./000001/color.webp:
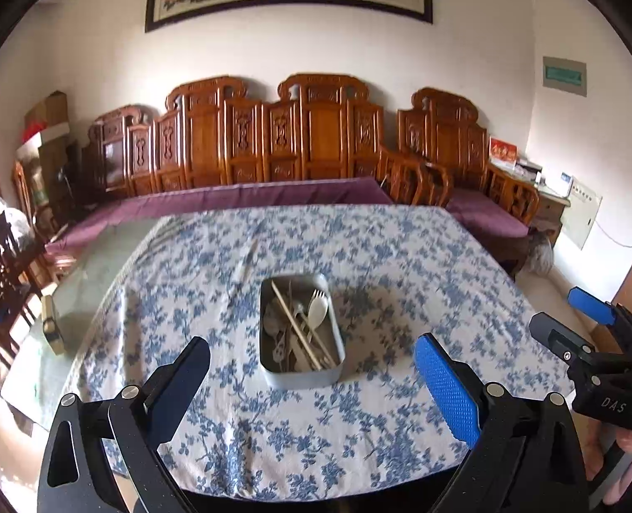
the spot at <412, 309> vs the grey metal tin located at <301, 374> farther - The spot at <412, 309>
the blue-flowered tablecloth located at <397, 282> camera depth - 21.4in
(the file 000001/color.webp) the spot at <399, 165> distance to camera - 44.1in
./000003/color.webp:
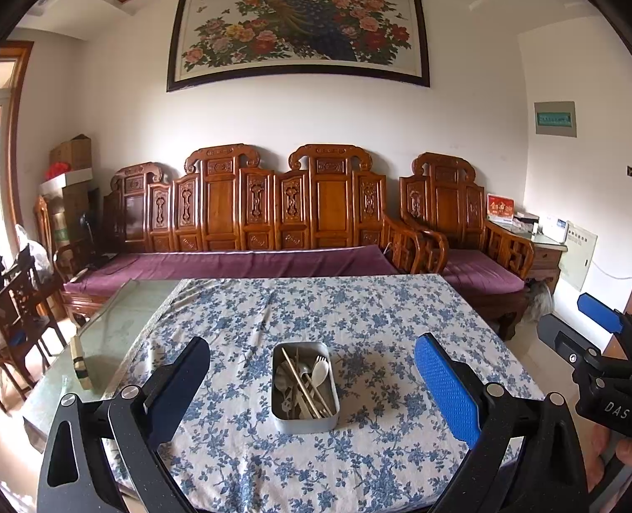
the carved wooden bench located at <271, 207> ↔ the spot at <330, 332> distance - 41.3in
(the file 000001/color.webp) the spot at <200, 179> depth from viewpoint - 53.6in
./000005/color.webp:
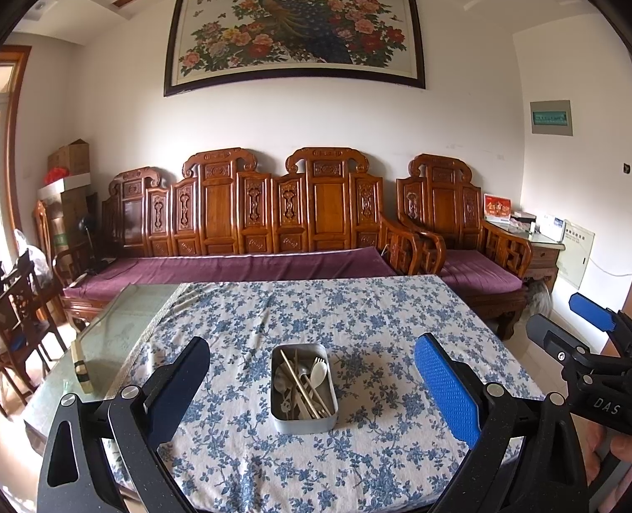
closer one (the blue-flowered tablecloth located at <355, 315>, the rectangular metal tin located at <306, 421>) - The rectangular metal tin
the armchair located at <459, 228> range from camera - 62.8in
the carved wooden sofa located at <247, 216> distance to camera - 60.6in
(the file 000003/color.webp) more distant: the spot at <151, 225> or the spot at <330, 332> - The spot at <151, 225>
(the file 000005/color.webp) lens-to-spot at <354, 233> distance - 62.2in
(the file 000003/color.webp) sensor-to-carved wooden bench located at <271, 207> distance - 60.3in
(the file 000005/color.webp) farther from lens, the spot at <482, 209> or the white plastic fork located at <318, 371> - The spot at <482, 209>
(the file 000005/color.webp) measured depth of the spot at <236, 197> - 59.7in
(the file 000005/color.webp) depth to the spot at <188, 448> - 12.8in
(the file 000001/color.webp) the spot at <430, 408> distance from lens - 12.1in
